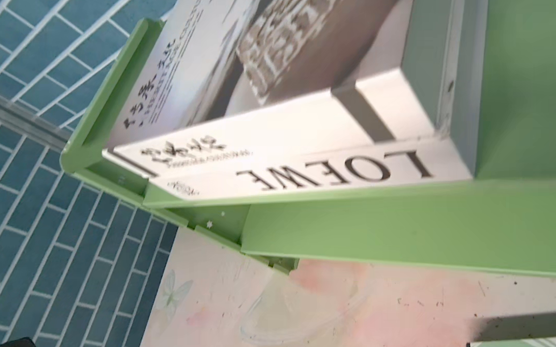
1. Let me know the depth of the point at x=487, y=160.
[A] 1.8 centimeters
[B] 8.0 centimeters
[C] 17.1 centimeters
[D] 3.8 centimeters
[C]
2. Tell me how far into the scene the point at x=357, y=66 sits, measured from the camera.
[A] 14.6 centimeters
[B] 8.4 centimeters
[A]
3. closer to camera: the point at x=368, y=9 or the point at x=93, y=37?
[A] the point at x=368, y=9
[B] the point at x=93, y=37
[A]
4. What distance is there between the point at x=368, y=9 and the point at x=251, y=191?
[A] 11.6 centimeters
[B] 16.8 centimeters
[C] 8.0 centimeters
[B]
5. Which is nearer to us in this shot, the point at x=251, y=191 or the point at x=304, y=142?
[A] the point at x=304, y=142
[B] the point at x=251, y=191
[A]
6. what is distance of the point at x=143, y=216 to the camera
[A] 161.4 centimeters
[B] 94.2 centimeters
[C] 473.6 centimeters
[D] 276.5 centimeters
[B]
